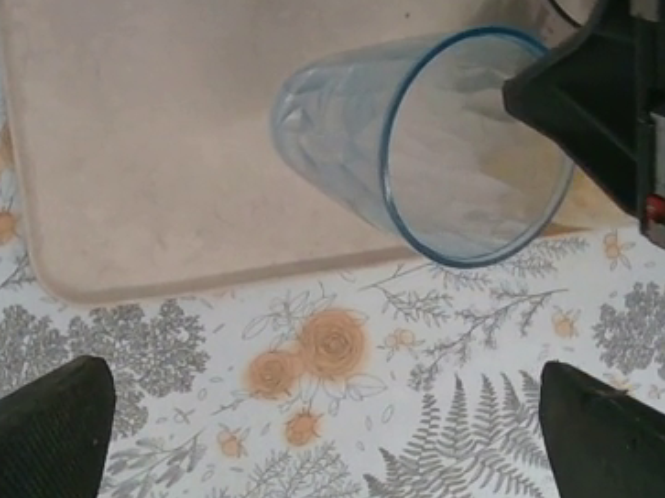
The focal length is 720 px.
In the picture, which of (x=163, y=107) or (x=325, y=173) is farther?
(x=163, y=107)

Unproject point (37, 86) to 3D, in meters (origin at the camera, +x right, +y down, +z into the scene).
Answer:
(-0.179, -0.098, 0.435)

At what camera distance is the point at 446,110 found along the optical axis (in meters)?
0.283

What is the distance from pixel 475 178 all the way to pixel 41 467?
21.3 cm

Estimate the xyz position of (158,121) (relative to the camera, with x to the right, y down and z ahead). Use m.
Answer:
(-0.107, -0.078, 0.443)

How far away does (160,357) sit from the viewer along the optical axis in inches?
17.21

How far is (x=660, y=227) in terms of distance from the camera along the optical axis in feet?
0.685

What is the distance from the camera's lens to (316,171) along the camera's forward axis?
12.32 inches

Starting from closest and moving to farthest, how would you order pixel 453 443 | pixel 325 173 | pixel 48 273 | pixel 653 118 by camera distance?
pixel 653 118
pixel 325 173
pixel 48 273
pixel 453 443

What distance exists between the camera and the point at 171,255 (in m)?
0.439

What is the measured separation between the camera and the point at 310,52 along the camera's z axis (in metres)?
0.458

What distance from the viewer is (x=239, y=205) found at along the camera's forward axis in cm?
44.6

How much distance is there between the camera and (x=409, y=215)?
257mm

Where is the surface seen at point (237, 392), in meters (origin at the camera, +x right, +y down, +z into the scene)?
(-0.059, 0.090, 0.442)

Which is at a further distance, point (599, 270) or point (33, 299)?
point (599, 270)

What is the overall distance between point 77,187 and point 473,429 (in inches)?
11.46

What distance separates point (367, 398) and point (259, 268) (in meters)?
0.107

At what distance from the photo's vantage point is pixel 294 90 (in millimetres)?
336

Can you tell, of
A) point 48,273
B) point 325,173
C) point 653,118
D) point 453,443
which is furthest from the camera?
point 453,443

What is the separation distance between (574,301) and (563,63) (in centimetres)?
27.4

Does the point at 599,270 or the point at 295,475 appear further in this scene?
the point at 599,270

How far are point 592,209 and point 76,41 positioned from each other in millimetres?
331

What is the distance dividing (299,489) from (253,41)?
0.283 metres
